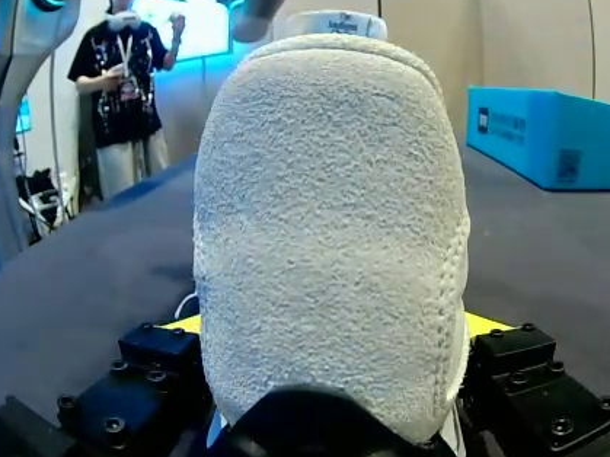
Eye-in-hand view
<question>What's the depth of pixel (374, 90) in this frame? Answer in a sentence.</question>
<answer>Its depth is about 0.06 m.</answer>
<question>Checking: how far is pixel (207, 45) from my camera right now? Tell me briefly.</question>
<answer>1.69 m, roughly.</answer>
<question>What's the distance from my viewpoint to pixel (366, 111)? Tell me briefly.</question>
<answer>0.06 m or so.</answer>
<question>In this picture, how far from the camera is pixel (201, 99)? Tell me briefly.</question>
<answer>Somewhere near 1.88 m.</answer>
<question>From pixel (366, 111), how far is pixel (201, 99)? Tell me briefly.</question>
<answer>Around 2.13 m.</answer>
